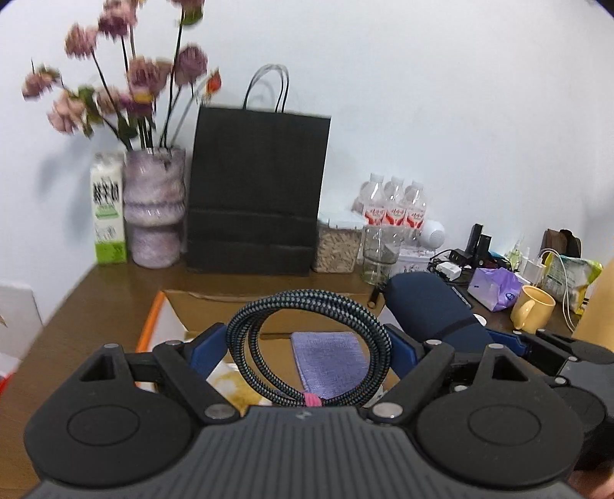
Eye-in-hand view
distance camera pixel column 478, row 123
0.673 meters
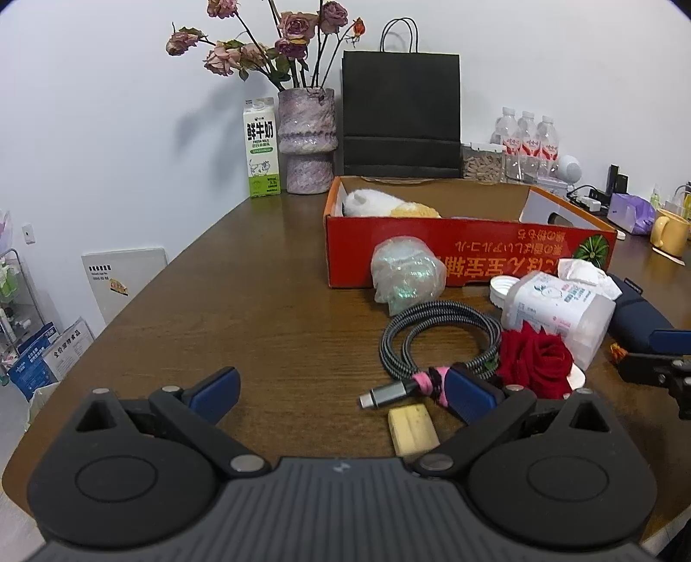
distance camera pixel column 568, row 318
0.186 meters
